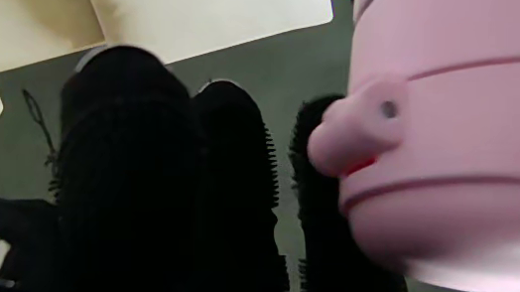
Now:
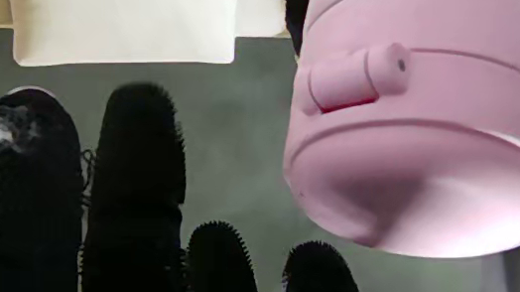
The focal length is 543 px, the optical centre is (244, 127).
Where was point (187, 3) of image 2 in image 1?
out of view
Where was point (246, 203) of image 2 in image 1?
hidden
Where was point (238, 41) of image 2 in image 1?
out of view
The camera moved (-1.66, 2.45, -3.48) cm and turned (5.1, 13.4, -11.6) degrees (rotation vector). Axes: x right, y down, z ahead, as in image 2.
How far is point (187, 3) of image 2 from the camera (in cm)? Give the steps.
Match in image 1: out of view, so can't triangulate
Depth ≈ 72.5 cm
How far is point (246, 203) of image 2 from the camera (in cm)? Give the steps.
Match in image 1: hidden, so can't triangulate
Depth ≈ 80.3 cm
